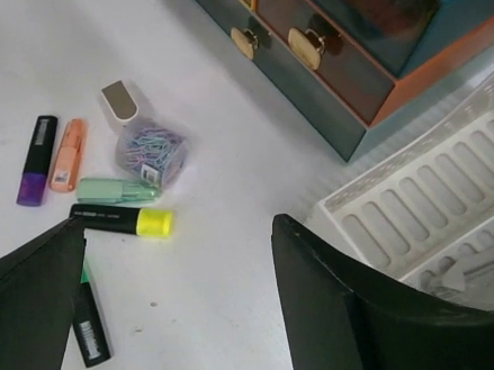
Question: Answer with one object name: which is closer to the gripper's fingertips, the white slotted file rack at pixel (469, 187) or the yellow cap at pixel (154, 222)?
Answer: The yellow cap

Question: Is the purple cap at pixel (32, 187) situated to the left of the gripper? (yes/no)
Answer: Yes

Question: Say right or left: where are the gripper jaws relative to the orange highlighter at pixel (70, 154) in the photo?
Answer: Right

